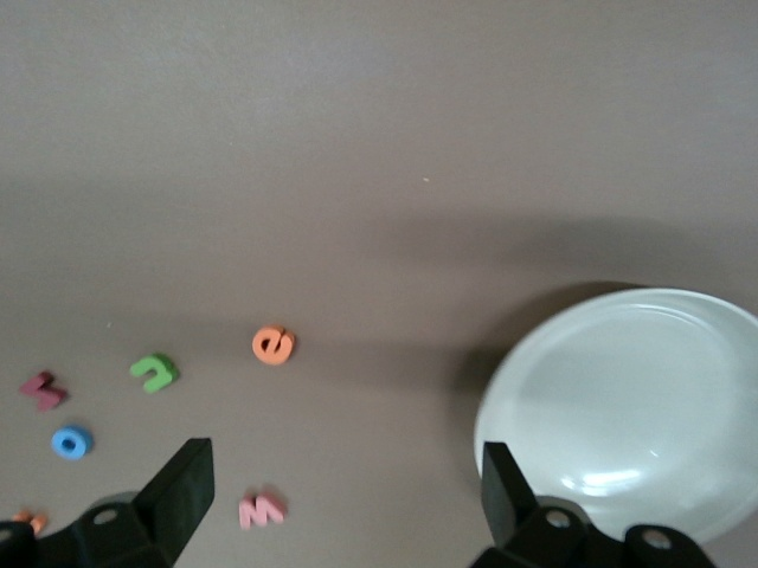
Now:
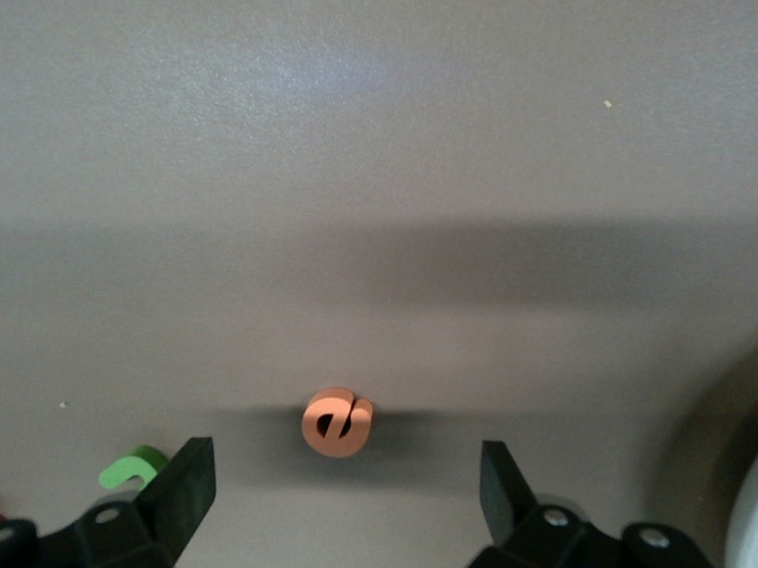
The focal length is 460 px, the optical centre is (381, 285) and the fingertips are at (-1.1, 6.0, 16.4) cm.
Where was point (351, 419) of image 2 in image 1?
[282, 341]
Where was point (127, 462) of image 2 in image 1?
[147, 360]
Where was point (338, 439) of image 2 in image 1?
[273, 352]
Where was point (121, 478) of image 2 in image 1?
[144, 370]
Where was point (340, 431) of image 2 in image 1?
[275, 347]
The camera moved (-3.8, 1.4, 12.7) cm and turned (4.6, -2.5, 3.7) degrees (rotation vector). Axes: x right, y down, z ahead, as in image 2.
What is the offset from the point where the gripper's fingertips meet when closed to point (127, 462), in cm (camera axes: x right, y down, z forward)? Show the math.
Same point in image 1: (147, 360)
Lens distortion: small
Corrected for the turn = (147, 360) rotated by (-4.6, 2.5, -3.7) degrees = (174, 411)
Shift in y = 411 - 462 = -51 px
Pixels from centre = 411 - 285 = 126 px
Depth = (focal length * move down - pixels from centre * move ahead) / shift = (460 * 1.4 - 126 * 12.7) / (-51) = (644 - 1600.2) / (-51) = -956.2 / (-51) = 18.7 cm
Right of the camera: about -10.5 cm
Down from the camera: about 7.3 cm
Offset = (right, down, depth) - fingertips = (-10.5, 7.3, 18.7) - (-1.1, 6.0, 16.4) = (-9.4, 1.3, 2.3) cm
Between the fingers? no
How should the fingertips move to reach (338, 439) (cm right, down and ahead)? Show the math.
Same point in image 1: (273, 352)
Lens distortion: small
Corrected for the turn = (273, 352) rotated by (-4.6, 2.5, -3.7) degrees = (298, 396)
Shift in y = 396 - 439 = -43 px
Pixels from centre = 396 - 285 = 111 px
Depth = (focal length * move down - pixels from centre * move ahead) / shift = (460 * 1.4 - 111 * 12.7) / (-43) = (644 - 1409.7) / (-43) = -765.7 / (-43) = 17.8 cm
Right of the camera = (x - centre x) * depth / focal length = (338 - 381) * 17.8 / 460 = -1.7 cm
Down from the camera = (y - centre y) * depth / focal length = (439 - 285) * 17.8 / 460 = 6.0 cm
Offset = (right, down, depth) - fingertips = (-1.7, 6.0, 17.8) - (-1.1, 6.0, 16.4) = (-0.6, 0.0, 1.4) cm
Between the fingers? maybe
